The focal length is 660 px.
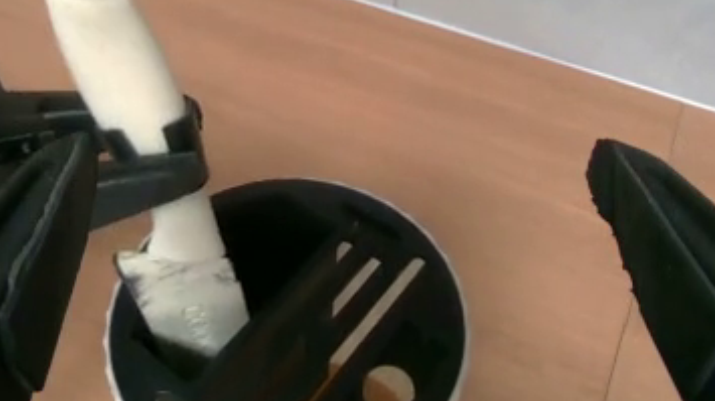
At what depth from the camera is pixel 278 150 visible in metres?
0.644

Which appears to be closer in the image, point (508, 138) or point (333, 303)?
point (333, 303)

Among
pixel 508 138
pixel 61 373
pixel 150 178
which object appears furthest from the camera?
pixel 508 138

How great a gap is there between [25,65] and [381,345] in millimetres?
625

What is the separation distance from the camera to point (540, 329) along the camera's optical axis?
521 millimetres

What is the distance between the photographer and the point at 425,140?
0.666 metres

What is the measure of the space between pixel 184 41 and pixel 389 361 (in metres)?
0.574

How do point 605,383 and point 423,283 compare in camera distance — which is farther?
point 605,383

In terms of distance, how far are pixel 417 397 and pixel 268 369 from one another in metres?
0.060

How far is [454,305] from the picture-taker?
0.292 meters

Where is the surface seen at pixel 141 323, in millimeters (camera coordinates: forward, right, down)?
(266, -89, 50)

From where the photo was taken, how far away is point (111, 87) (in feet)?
0.731

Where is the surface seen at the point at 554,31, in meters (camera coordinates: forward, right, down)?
(0.699, 0.204, -0.177)

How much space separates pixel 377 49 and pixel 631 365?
412 mm

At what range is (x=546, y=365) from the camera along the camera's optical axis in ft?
1.648

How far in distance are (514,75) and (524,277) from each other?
25.2cm

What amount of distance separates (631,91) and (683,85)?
0.155 ft

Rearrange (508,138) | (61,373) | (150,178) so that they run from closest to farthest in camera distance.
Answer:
1. (150,178)
2. (61,373)
3. (508,138)

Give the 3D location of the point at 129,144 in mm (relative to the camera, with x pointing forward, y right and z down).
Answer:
(233, -83, -21)

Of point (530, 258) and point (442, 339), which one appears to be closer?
point (442, 339)

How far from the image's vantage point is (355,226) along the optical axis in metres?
0.316

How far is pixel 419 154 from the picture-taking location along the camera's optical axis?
0.651m

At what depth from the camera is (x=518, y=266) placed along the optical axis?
55.8 centimetres
